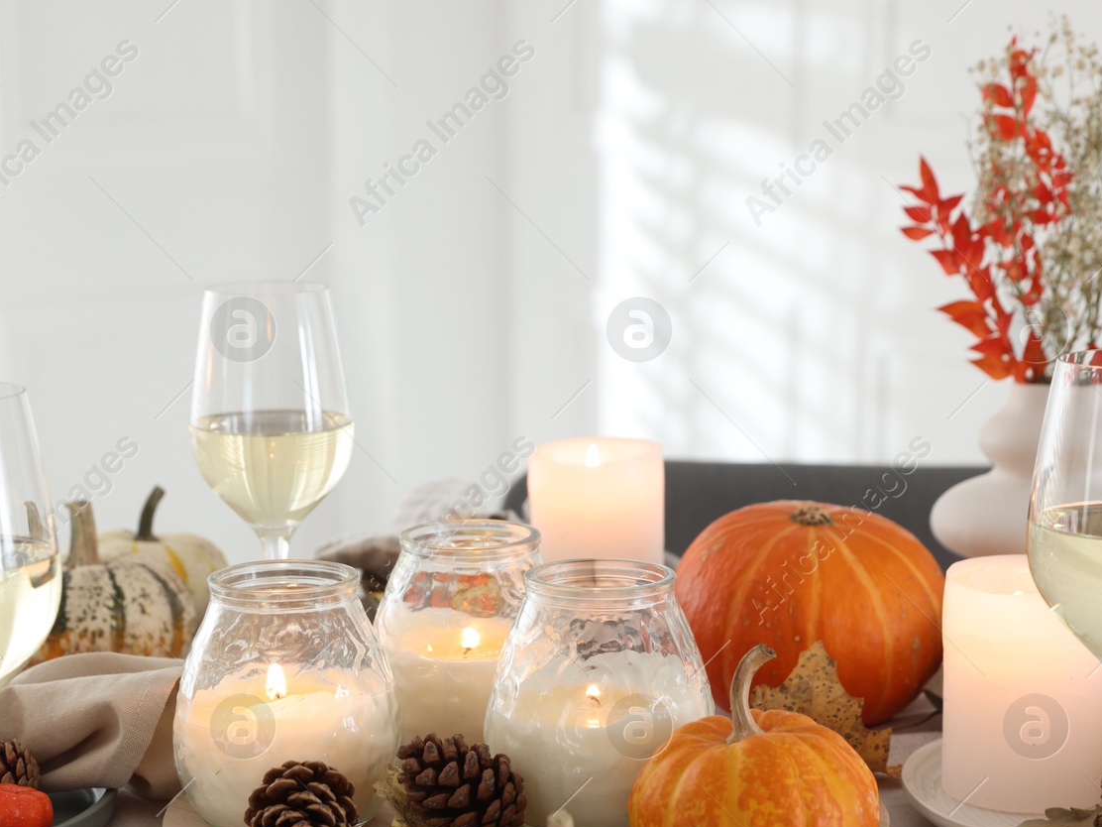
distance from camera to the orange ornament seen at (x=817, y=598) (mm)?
It's roughly 1169 mm from the lens.
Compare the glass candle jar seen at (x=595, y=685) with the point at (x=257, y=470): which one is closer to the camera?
It's the glass candle jar seen at (x=595, y=685).
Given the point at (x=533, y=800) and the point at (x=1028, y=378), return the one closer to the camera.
Pretty sure it's the point at (x=533, y=800).
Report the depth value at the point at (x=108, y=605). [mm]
I'd estimate 1314 mm.
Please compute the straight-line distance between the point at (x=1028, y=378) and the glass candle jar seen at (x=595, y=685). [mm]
Looks like 384 mm.
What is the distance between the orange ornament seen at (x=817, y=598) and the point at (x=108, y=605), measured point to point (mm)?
411 mm
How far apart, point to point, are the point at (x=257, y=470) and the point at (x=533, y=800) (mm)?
Roughly 261 mm in a straight line.
